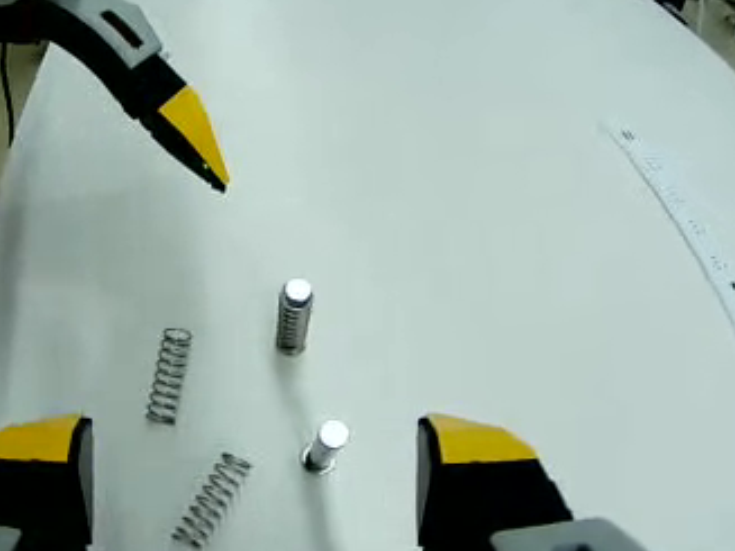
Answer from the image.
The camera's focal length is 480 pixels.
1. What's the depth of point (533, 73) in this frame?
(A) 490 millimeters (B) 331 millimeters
(A) 490 millimeters
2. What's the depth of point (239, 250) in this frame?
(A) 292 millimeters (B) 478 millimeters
(A) 292 millimeters
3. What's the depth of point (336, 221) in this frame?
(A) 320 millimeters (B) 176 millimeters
(A) 320 millimeters
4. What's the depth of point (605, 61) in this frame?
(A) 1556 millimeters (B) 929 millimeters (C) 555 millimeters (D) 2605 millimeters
(C) 555 millimeters
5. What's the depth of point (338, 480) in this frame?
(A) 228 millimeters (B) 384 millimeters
(A) 228 millimeters
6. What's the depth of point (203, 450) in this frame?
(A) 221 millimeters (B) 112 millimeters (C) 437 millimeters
(A) 221 millimeters
